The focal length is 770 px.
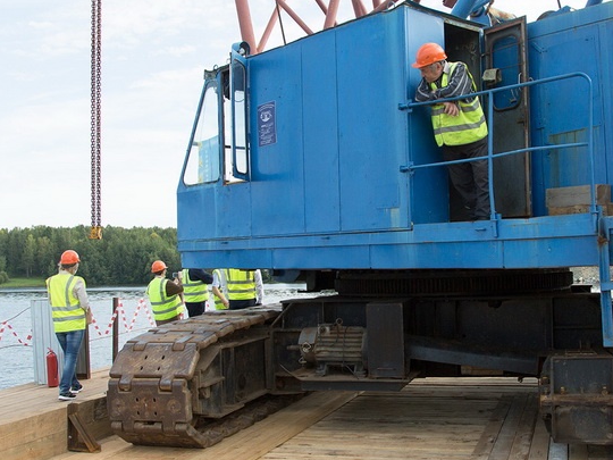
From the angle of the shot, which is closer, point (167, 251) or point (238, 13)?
point (238, 13)

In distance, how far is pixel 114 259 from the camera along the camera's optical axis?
104ft

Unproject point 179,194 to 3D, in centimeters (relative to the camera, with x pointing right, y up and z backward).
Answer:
(-135, 38, -840)

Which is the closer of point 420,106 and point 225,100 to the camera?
point 420,106

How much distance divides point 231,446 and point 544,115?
3.88 meters

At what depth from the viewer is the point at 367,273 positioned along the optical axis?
302 inches

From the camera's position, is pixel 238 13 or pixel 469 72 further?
pixel 238 13

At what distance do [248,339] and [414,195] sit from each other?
2.28 metres

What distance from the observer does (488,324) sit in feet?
22.8

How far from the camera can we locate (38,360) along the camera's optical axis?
30.4 ft

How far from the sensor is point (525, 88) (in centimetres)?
645

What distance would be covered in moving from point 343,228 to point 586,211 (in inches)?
80.4

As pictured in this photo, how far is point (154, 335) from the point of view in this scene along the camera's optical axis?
23.2 feet

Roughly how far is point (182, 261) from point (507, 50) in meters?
4.00

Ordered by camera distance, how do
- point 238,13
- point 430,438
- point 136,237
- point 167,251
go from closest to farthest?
point 430,438 < point 238,13 < point 167,251 < point 136,237

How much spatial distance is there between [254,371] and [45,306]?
10.7 feet

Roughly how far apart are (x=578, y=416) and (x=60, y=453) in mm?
4297

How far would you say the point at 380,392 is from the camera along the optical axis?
8772 mm

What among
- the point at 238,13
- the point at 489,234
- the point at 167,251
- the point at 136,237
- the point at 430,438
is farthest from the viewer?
the point at 136,237

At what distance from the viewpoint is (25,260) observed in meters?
33.2

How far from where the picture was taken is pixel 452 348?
6721 millimetres

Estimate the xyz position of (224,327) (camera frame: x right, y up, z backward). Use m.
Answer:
(-0.73, -0.88, -6.99)

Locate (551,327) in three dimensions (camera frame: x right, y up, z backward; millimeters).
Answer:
(2136, -853, -6601)
